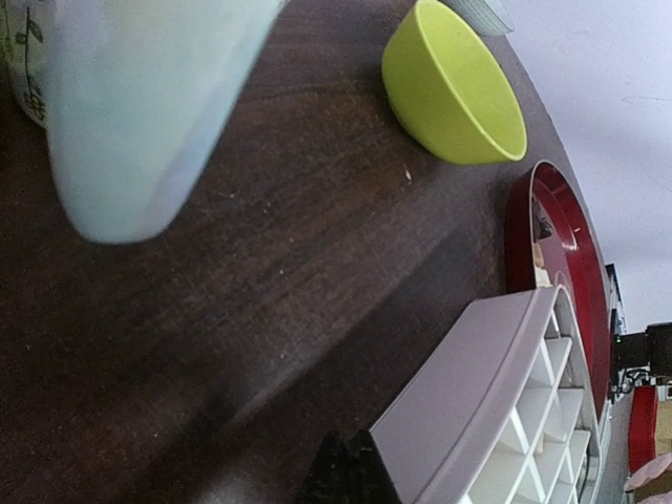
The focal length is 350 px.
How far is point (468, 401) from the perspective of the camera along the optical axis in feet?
0.41

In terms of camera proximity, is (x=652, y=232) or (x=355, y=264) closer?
(x=355, y=264)

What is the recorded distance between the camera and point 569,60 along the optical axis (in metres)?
0.49

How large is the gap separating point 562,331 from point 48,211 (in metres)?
0.26

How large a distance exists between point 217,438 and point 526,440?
12.9 centimetres

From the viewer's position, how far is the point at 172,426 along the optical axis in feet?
0.30

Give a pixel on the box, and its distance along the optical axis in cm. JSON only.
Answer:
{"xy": [494, 408], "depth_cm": 11.5}

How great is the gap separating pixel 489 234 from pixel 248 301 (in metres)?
0.19

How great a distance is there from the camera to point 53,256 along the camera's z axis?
0.265 ft

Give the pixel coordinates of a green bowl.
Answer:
[458, 83]

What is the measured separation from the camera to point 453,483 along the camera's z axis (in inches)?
3.65

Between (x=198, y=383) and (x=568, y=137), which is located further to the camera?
(x=568, y=137)

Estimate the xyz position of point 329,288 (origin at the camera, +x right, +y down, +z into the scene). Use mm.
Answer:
(-6, 11, 144)

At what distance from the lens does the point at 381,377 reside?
151 millimetres

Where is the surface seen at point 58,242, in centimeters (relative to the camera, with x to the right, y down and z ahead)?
(-8.6, -0.6, 8.2)

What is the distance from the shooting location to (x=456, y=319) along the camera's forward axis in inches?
7.71

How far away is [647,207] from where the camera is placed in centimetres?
51.0

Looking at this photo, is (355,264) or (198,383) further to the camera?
(355,264)

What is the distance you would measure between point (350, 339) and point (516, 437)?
0.09 meters
